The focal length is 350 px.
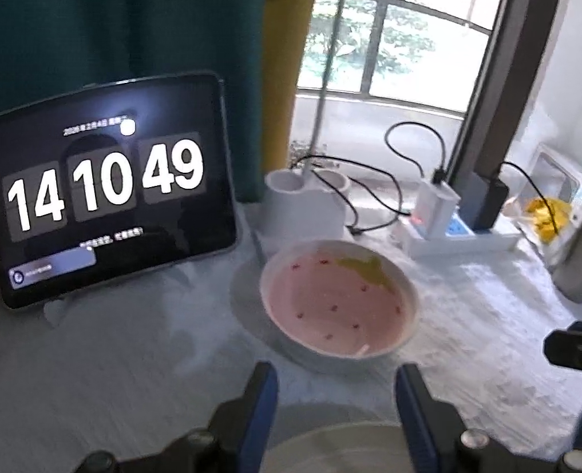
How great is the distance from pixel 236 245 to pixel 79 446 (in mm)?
231

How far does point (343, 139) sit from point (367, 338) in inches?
63.08

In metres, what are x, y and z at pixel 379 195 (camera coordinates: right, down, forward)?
(0.118, -0.057, 0.465)

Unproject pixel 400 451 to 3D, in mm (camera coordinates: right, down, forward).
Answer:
(66, 132, 179)

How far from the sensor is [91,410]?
20.3 centimetres

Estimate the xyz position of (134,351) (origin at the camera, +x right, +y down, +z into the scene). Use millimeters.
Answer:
(-128, 86, 250)

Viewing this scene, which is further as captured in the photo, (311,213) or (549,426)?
(311,213)

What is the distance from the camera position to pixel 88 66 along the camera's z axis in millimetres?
273

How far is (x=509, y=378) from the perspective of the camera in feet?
0.838

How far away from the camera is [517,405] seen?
0.761ft

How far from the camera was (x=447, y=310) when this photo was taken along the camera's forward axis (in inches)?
12.65

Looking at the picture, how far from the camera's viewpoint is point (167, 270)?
0.321 meters

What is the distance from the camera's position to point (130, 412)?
0.683 feet

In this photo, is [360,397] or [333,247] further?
[333,247]

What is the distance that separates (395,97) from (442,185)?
1835 millimetres

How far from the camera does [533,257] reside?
41.1 cm

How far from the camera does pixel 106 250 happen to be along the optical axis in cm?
28.5

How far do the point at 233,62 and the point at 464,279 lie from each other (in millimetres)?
334

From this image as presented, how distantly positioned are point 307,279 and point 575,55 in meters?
2.585

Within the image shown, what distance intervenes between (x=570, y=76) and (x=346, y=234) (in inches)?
97.33

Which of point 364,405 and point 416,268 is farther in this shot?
point 416,268
